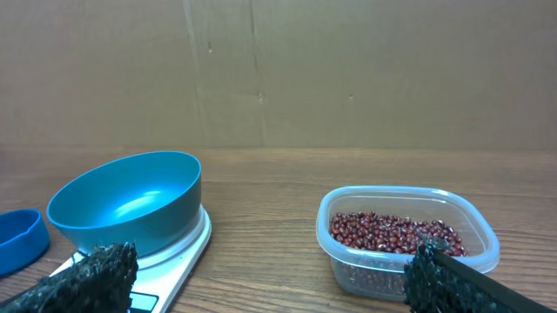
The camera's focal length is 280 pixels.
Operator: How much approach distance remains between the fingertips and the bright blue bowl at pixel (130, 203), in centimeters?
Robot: 25.7 centimeters
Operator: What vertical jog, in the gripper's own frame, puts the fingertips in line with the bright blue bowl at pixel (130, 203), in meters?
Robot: down: 0.153 meters
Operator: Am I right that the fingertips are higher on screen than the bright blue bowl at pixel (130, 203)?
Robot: no
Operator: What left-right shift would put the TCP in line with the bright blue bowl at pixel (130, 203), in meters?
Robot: left: 0.205 meters
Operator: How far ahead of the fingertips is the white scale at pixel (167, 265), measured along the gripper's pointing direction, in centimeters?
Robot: 16.2 centimeters
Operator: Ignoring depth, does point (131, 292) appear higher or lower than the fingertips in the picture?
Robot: lower
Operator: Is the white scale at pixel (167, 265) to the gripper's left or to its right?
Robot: left
